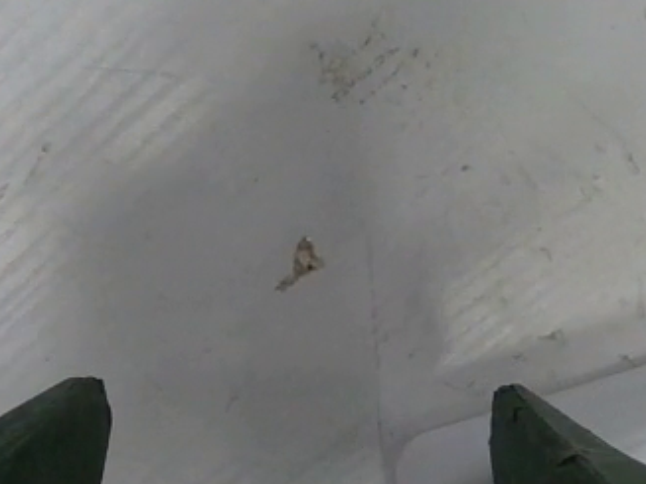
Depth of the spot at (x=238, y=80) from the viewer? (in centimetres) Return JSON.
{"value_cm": 16.0}
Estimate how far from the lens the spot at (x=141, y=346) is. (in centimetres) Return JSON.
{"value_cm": 16.8}
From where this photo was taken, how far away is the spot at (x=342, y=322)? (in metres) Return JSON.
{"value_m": 0.170}
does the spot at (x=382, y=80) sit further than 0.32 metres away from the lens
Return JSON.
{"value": false}
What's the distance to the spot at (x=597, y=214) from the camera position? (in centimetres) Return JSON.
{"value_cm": 17.1}
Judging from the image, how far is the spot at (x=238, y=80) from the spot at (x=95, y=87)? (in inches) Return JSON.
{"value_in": 1.0}
